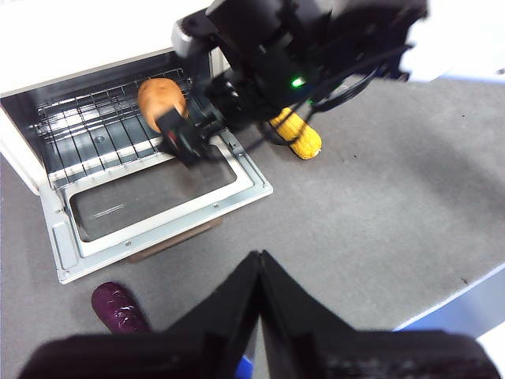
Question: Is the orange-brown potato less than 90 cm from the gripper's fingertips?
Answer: Yes

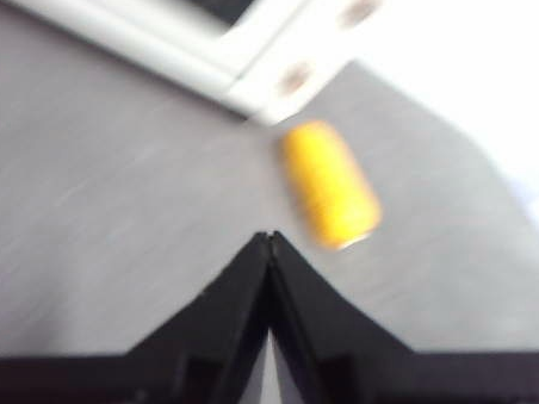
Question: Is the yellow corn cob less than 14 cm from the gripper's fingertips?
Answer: No

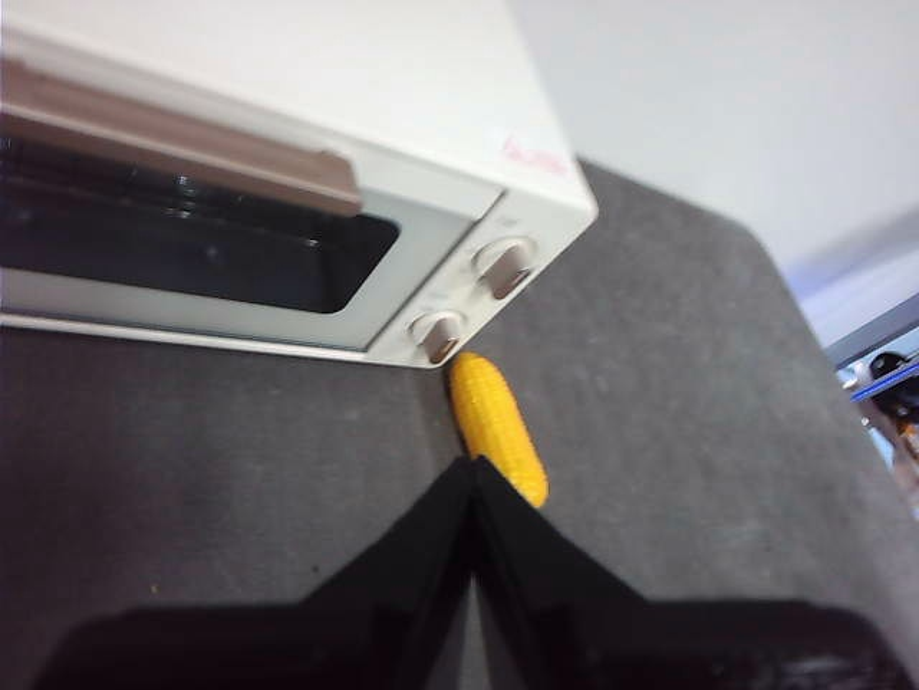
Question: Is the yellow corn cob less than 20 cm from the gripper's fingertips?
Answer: No

